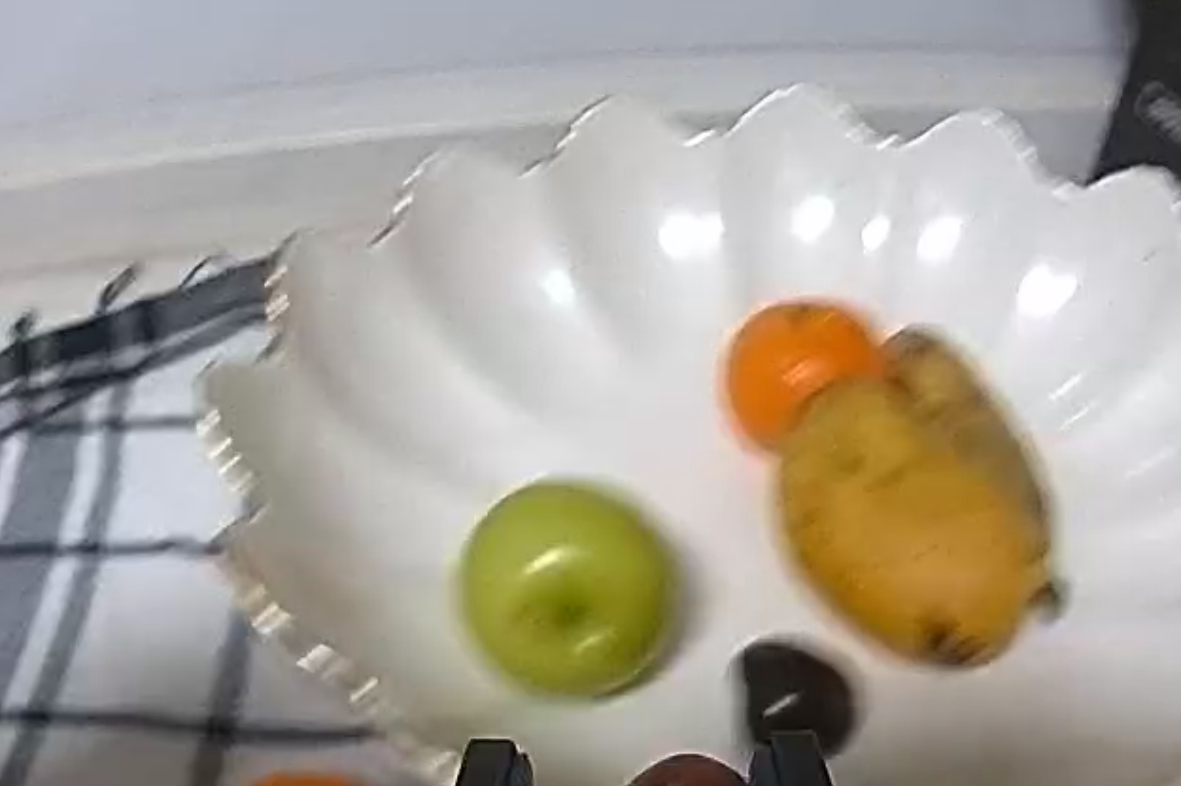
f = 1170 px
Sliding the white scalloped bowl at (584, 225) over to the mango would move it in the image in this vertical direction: down.
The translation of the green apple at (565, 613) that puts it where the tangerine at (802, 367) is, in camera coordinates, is 0.06 m to the right, 0.06 m up and 0.06 m forward.
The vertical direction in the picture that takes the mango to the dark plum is down.
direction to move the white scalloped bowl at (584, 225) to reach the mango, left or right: right
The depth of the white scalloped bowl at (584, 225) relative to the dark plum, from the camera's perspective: farther.
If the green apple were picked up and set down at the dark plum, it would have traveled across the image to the right.
